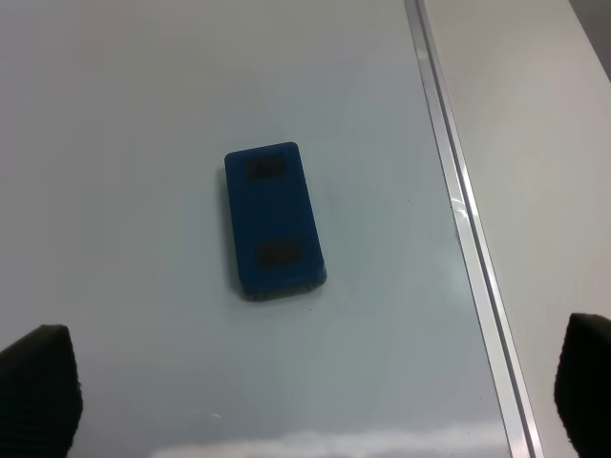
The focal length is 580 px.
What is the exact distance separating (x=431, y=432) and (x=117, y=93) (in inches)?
14.90

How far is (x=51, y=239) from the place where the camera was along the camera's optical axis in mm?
420

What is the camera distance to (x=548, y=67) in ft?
1.739

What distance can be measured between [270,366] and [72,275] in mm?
154

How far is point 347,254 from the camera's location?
16.13 inches

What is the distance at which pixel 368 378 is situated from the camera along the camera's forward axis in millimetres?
355

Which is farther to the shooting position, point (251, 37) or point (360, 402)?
point (251, 37)

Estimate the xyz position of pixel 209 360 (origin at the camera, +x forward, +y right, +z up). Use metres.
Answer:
(0.363, -0.061, -0.081)

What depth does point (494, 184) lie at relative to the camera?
1.466 feet

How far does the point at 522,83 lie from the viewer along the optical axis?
0.517 metres

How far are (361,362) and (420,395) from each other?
0.131 ft

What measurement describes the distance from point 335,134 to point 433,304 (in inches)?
6.74

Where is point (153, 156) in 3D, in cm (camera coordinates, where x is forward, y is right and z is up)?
(46.8, -12.4, 5.9)

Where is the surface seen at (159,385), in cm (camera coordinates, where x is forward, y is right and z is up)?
(35.3, -8.9, -9.4)

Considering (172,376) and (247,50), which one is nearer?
(172,376)

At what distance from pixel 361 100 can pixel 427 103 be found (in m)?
0.056

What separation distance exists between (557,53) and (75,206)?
0.440 meters

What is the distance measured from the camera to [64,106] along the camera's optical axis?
1.654ft

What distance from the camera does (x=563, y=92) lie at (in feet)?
1.671

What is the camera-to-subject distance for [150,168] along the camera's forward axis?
0.461m

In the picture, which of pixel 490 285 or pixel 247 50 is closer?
pixel 490 285
